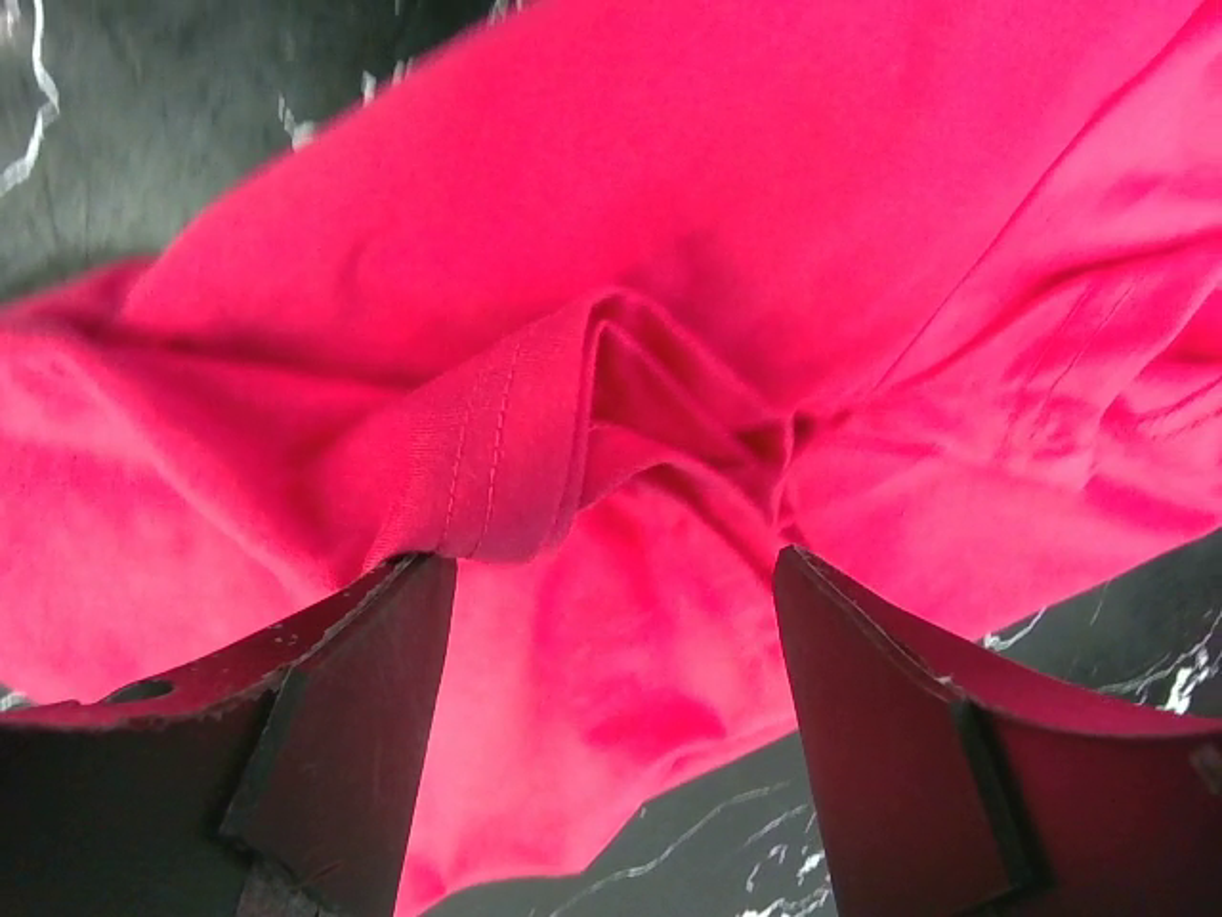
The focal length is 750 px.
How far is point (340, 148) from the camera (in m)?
0.140
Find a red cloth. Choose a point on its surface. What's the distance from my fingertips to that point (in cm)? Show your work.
Where the fingertips would meet: at (609, 564), depth ≈ 14.9 cm
Red cloth: at (669, 291), depth ≈ 16.3 cm
Forward = object depth − fingertip depth = 16.3 − 14.9 = 1.4 cm
Right of the fingertips ≈ 1.3 cm
Down from the fingertips ≈ -5.8 cm
Distance = √(forward² + right² + down²) = √(1.4² + 1.3² + (-5.8)²) = 6.1 cm
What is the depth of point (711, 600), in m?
0.192
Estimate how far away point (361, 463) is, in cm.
15.5
